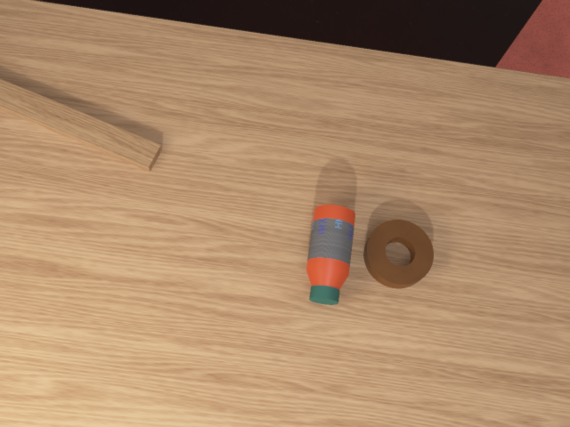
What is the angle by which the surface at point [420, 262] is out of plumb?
Approximately 90 deg.
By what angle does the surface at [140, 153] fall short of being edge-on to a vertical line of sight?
Approximately 90 deg.
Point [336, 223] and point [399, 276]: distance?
Approximately 9 cm.
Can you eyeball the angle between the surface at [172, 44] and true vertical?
Approximately 90 deg.
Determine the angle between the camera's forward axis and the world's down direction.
Approximately 20 deg.
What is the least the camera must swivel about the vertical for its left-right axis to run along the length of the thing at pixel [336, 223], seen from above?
Approximately 82 deg.
